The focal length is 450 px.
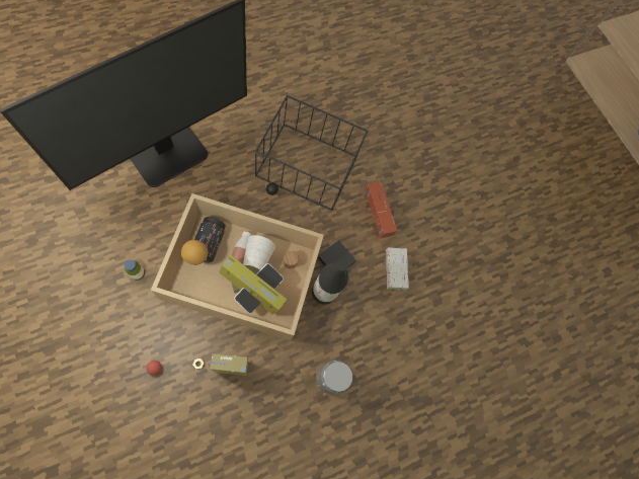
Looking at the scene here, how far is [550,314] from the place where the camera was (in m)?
1.44

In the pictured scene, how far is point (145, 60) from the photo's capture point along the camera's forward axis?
3.446ft

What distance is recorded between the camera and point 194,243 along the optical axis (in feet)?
3.96

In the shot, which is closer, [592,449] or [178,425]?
[178,425]

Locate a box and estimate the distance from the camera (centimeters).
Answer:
(335, 254), 138.0 centimeters

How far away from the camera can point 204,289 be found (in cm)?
131.1

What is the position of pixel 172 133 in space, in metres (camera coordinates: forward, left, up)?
(1.357, 0.452, 0.327)

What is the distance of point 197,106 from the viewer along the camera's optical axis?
1.33 m

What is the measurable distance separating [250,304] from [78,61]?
105.6cm

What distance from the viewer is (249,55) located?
1615 millimetres

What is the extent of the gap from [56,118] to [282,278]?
2.274 ft

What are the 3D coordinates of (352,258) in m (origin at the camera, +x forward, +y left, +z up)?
(1.383, -0.102, -0.060)

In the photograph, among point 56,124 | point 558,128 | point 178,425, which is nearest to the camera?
point 56,124

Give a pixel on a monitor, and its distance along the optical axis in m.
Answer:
(140,102), 1.157 m

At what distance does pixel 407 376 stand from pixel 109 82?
3.637ft

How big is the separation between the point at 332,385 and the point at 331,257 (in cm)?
39.1

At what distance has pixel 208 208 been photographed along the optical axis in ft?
4.33

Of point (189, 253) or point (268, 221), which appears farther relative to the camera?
point (268, 221)

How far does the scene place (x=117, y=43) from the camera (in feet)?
5.11
